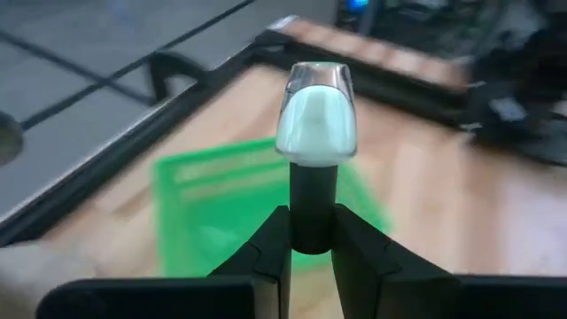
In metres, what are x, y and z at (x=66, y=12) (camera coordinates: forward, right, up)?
(2.458, -1.903, 1.294)

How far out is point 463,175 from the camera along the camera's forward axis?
31.9 cm

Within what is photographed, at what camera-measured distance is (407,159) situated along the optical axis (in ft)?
1.08

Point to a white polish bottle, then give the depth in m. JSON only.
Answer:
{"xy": [317, 126], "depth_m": 0.084}

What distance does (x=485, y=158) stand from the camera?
34.1 centimetres

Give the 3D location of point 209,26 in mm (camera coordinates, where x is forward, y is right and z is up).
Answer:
(2511, -669, 1198)

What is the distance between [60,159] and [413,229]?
5.468ft

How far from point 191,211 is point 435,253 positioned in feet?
0.73

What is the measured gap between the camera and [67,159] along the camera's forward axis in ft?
4.59

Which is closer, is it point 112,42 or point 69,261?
point 69,261

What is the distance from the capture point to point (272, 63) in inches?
17.30

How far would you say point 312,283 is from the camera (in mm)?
228

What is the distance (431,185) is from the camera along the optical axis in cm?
30.6

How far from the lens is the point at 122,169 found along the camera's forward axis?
11.34 inches

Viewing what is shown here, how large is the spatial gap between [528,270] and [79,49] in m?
2.70

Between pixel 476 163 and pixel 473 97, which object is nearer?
pixel 476 163

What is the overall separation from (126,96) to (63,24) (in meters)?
1.23

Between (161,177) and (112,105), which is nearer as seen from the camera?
(161,177)
